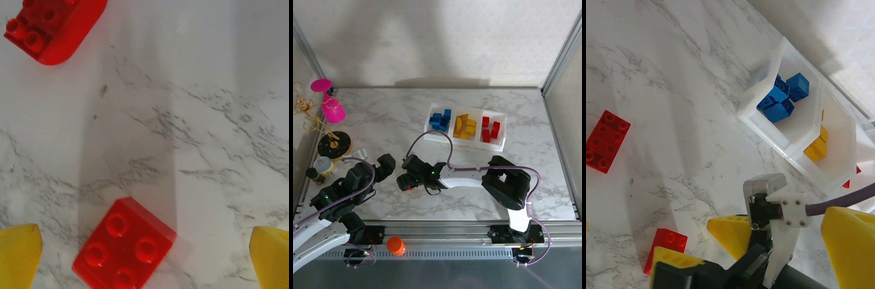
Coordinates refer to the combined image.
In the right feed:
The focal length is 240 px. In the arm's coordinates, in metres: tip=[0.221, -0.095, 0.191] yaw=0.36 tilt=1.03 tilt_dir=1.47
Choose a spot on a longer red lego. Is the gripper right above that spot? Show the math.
Longer red lego: at (603, 141)
Going straight down, the gripper lands at: (593, 223)
Gap right in the picture ~ -0.007 m, ignoring height (the point only appears right of the landing spot because of the viewpoint)
Gap up in the picture ~ 0.080 m
Picture right, in the arm's axes = (cos(yaw), sin(yaw)) = (cos(0.36), sin(0.36)) = (0.936, 0.352)
Picture up, in the arm's axes = (-sin(yaw), cos(yaw)) = (-0.352, 0.936)
Move = gap right * picture right + gap up * picture up = -0.007 * (0.936, 0.352) + 0.080 * (-0.352, 0.936) = (-0.035, 0.072) m
Target = tip + move = (0.221, -0.095) + (-0.035, 0.072) = (0.186, -0.023) m
Length of the move = sqrt((-0.035)**2 + 0.072**2) = 0.080 m
Lined up (within 0.02 m)? 0.080 >= 0.02, so no
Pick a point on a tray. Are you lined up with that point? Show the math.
Tray: at (768, 81)
Going straight down, the gripper lands at: (593, 223)
Gap right in the picture ~ 0.199 m
Gap up in the picture ~ 0.209 m
Picture right, in the arm's axes = (cos(yaw), sin(yaw)) = (cos(0.36), sin(0.36)) = (0.936, 0.352)
Picture up, in the arm's axes = (-sin(yaw), cos(yaw)) = (-0.352, 0.936)
Move = gap right * picture right + gap up * picture up = 0.199 * (0.936, 0.352) + 0.209 * (-0.352, 0.936) = (0.113, 0.266) m
Target = tip + move = (0.221, -0.095) + (0.113, 0.266) = (0.334, 0.171) m
Length of the move = sqrt(0.113**2 + 0.266**2) = 0.289 m
Lined up (within 0.02 m)? 0.289 >= 0.02, so no
